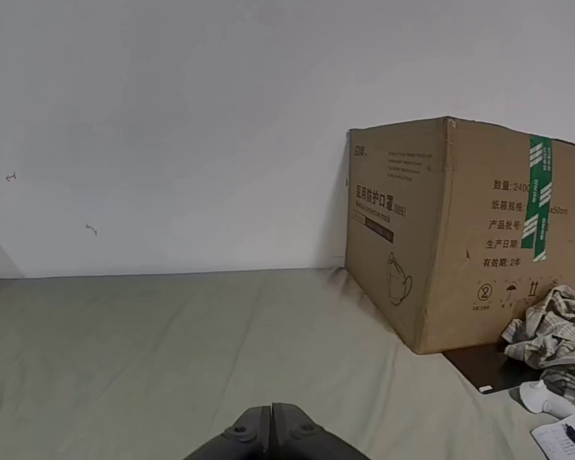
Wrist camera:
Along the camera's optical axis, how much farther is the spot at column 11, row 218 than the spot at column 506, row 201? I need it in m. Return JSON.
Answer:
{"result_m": 0.417}
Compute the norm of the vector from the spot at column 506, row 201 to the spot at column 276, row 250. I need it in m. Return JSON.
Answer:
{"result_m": 0.794}
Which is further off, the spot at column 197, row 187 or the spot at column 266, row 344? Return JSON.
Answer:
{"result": "spot at column 197, row 187"}
